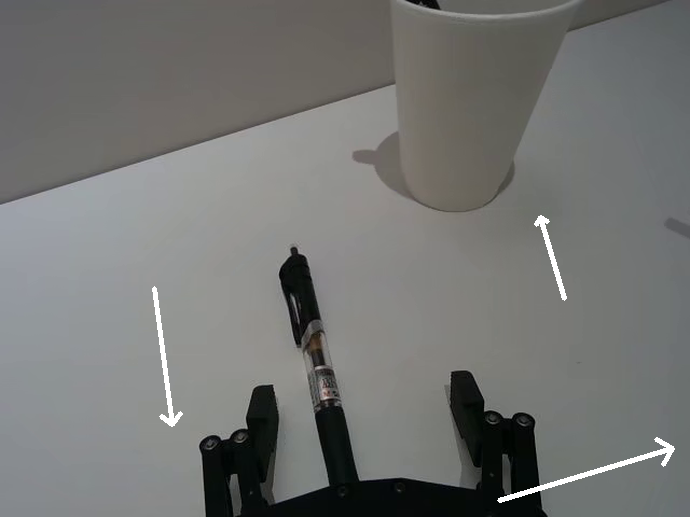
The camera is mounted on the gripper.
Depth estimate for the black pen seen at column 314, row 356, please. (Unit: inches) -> 7.6
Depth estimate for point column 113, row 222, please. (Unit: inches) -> 9.9
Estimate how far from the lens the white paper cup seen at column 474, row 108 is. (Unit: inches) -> 7.7
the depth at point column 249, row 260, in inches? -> 9.3
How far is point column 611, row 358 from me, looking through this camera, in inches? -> 7.8
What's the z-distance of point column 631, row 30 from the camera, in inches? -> 16.6
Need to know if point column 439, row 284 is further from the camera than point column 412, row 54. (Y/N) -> Y.
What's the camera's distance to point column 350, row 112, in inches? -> 13.4
